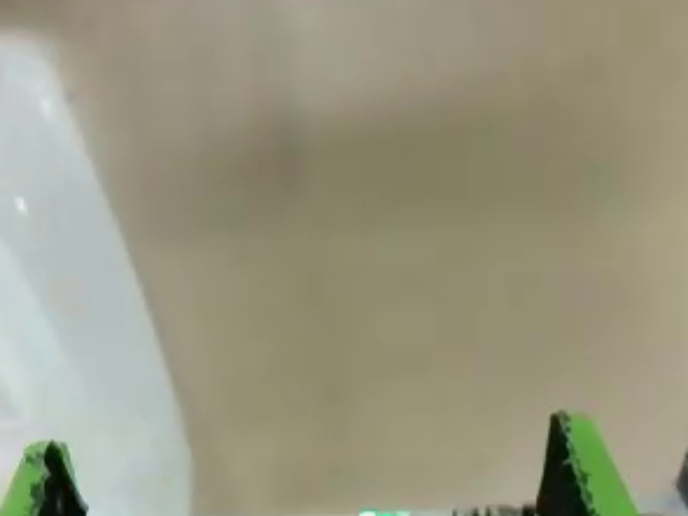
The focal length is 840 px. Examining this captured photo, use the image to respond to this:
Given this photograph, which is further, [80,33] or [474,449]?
[474,449]

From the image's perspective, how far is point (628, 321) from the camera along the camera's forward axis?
10.11 inches

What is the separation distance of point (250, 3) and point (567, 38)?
0.262ft

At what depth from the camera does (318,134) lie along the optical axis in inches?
8.71

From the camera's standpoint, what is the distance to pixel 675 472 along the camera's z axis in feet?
0.981

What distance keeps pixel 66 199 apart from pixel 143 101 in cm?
3.9

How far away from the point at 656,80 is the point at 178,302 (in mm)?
152

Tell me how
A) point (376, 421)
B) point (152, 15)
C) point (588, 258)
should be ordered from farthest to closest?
point (376, 421), point (588, 258), point (152, 15)

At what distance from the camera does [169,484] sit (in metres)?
0.298

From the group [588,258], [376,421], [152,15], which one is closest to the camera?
[152,15]

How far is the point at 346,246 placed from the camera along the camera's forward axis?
24.1 cm

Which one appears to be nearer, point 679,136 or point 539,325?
point 679,136

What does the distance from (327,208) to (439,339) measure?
58 mm

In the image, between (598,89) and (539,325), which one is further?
(539,325)

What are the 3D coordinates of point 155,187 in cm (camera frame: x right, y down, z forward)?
(-5.2, -1.9, 23.1)

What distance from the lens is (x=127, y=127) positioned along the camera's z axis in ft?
0.722

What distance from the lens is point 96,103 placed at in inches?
8.50

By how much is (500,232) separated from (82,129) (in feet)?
0.392

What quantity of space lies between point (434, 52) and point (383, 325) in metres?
0.088

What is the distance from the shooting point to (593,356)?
0.869ft

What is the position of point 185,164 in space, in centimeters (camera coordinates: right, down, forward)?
(-4.3, -2.5, 22.7)

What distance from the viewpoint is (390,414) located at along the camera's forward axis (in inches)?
11.02

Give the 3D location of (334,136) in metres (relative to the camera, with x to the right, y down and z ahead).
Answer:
(-0.002, -0.032, 0.222)
